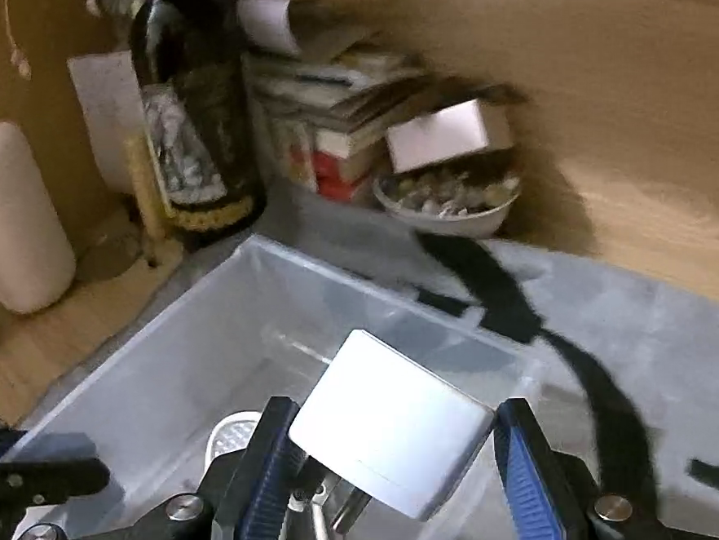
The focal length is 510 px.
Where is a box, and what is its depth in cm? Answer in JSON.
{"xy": [473, 126], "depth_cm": 32.0}
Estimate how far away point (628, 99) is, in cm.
31.4
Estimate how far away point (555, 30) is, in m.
0.313
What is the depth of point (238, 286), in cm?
25.5
